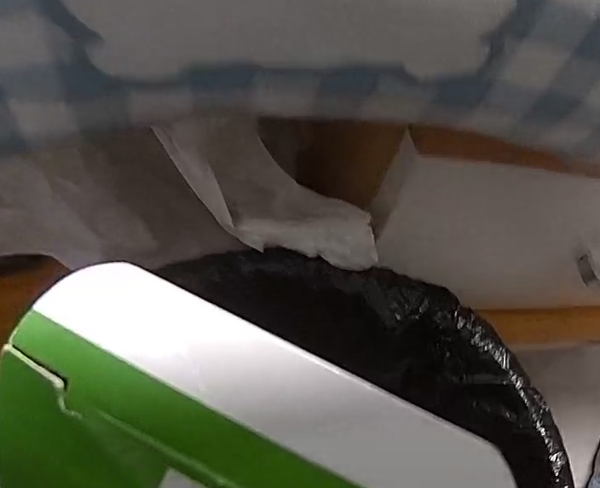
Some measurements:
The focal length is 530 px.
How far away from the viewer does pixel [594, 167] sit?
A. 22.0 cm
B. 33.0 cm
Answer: A
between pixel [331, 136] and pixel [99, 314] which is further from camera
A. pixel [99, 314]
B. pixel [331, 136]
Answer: B
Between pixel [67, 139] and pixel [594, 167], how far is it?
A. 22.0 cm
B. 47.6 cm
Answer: A
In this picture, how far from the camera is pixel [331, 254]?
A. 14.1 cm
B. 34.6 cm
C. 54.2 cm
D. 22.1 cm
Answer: D
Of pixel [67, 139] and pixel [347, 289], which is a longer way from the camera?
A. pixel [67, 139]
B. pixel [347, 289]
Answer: B
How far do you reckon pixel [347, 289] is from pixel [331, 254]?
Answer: 2.1 cm
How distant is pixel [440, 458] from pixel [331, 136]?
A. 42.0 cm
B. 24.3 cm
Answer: B
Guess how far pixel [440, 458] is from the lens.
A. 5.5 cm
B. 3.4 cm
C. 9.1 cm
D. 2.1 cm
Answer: A
